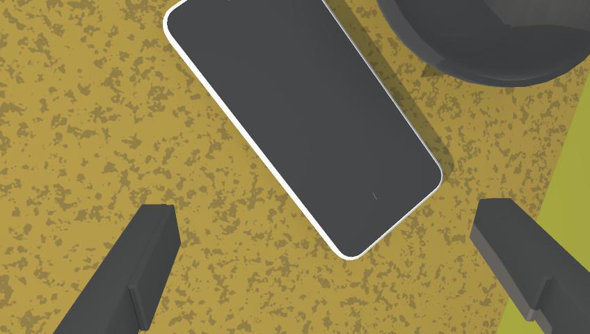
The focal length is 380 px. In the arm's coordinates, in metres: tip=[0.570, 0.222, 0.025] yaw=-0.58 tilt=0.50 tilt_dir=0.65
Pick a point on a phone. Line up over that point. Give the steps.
Phone: pixel (309, 113)
Going straight down, the gripper lands at: (274, 191)
Error right in the image ≈ 0.017 m
Error up in the image ≈ 0.038 m
Image right, in the arm's axes = (cos(yaw), sin(yaw)) = (cos(-0.58), sin(-0.58)) = (0.836, -0.548)
Image up, in the arm's axes = (-sin(yaw), cos(yaw)) = (0.548, 0.836)
Move = error right × image right + error up × image up = 0.017 × (0.836, -0.548) + 0.038 × (0.548, 0.836) = (0.035, 0.022) m
Goal = tip + move = (0.570, 0.222) + (0.035, 0.022) = (0.605, 0.244) m
Distance to move = √(0.035² + 0.022²) = 0.041 m
Lined up before the move (within 0.02 m)? 0.041 ≥ 0.02, so no
